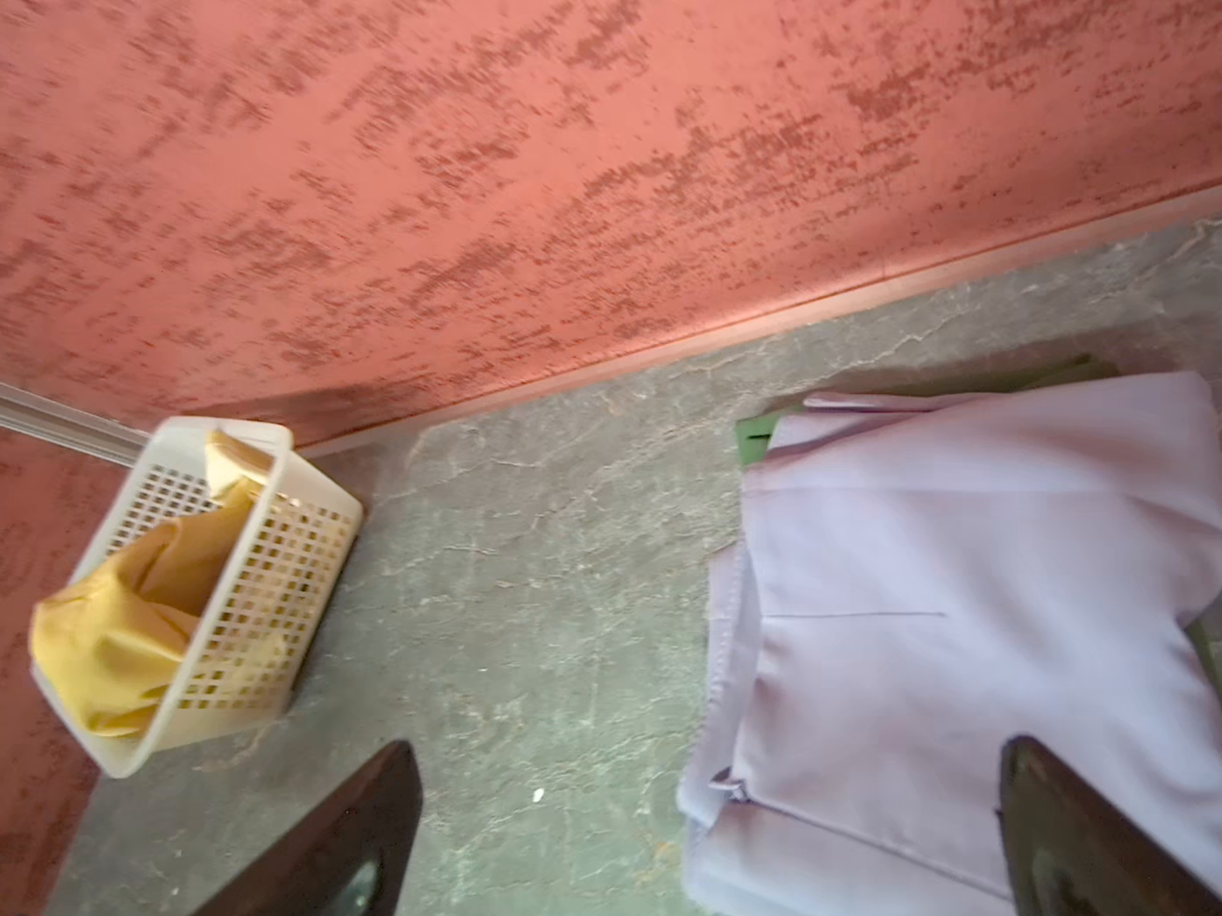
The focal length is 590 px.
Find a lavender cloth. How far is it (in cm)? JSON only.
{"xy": [964, 582], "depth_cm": 23.8}
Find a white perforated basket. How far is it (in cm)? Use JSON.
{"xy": [232, 684], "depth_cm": 48.2}
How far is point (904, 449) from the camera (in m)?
0.267
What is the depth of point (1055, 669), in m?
0.211
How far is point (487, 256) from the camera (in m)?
0.407
